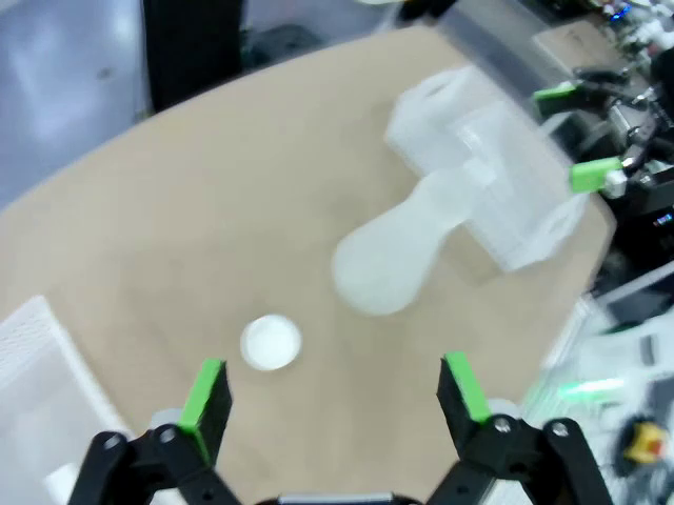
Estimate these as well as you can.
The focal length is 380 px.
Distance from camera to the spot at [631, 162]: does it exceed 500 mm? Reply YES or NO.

NO

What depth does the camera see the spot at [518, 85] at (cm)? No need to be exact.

241 cm

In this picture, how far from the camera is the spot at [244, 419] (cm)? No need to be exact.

34 cm

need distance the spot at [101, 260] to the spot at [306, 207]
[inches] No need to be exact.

10 in

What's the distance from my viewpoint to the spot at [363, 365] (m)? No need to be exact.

0.39 m

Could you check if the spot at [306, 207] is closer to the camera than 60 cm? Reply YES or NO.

YES

